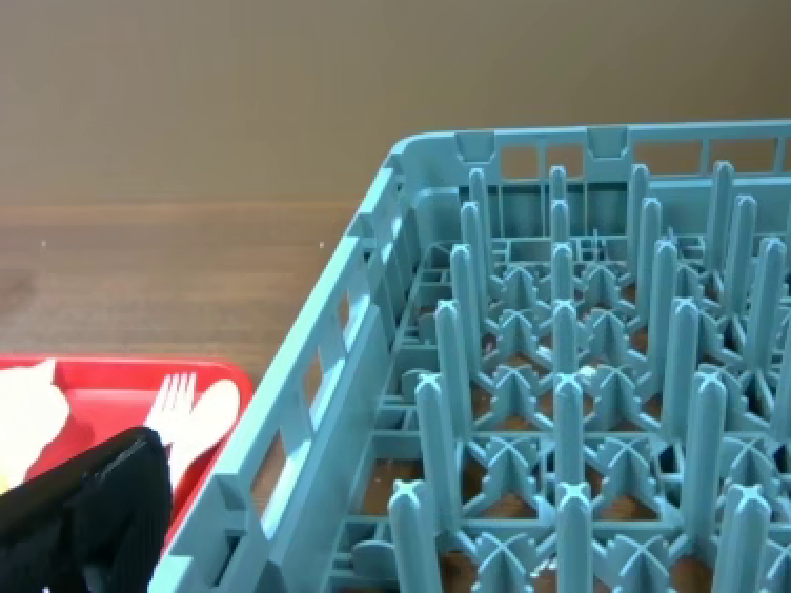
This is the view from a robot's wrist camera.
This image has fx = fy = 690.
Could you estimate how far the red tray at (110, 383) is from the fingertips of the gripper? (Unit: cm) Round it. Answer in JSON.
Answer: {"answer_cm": 39}
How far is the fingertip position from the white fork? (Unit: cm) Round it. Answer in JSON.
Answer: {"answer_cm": 34}
